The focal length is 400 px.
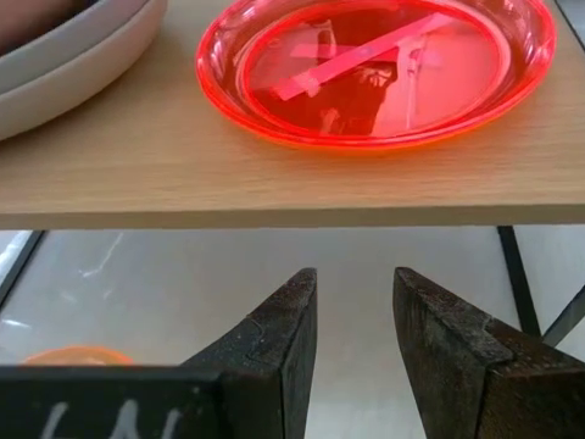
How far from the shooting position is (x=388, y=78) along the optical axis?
177mm

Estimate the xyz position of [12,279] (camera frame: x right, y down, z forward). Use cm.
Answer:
(-22.8, 4.9, 33.7)

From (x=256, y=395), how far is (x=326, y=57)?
17.9 centimetres

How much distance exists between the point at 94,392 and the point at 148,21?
0.197 metres

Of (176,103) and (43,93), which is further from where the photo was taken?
(176,103)

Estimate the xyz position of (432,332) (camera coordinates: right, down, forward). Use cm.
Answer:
(2.8, 2.2, 7.6)

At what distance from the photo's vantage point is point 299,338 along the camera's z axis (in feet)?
0.242

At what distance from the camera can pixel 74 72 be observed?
168 millimetres

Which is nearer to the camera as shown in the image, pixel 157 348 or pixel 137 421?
pixel 137 421

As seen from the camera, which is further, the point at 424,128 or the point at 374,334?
the point at 374,334

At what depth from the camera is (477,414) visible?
0.195 feet

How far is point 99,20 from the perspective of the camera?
0.165m

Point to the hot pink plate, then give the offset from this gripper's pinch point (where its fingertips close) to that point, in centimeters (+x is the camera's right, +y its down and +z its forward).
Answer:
[373, 67], offset (2.0, -9.1, 7.5)

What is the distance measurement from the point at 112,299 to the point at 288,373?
0.931 ft

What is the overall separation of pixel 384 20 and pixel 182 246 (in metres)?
0.225

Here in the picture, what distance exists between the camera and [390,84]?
0.570 ft

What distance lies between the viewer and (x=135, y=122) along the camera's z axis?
0.190 metres

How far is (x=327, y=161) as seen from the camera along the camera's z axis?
0.154 metres
